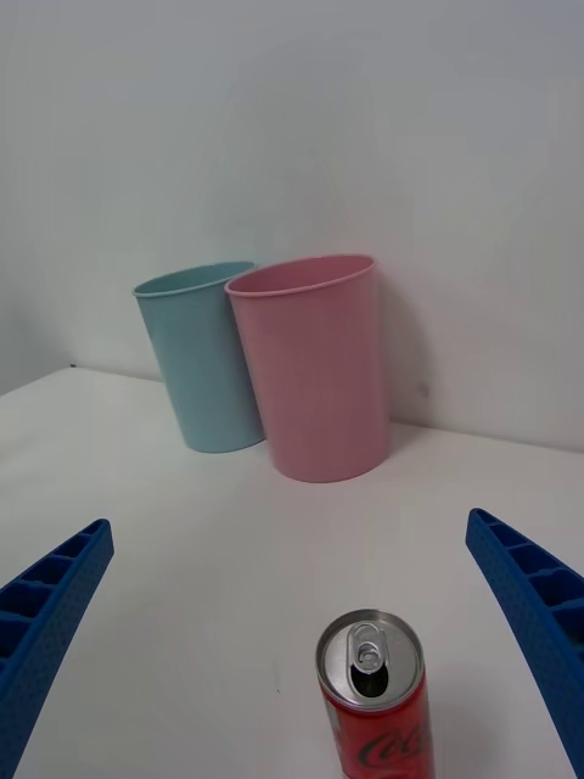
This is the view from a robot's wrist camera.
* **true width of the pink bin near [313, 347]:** 14cm
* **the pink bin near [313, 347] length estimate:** 26cm
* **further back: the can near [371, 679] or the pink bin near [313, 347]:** The pink bin
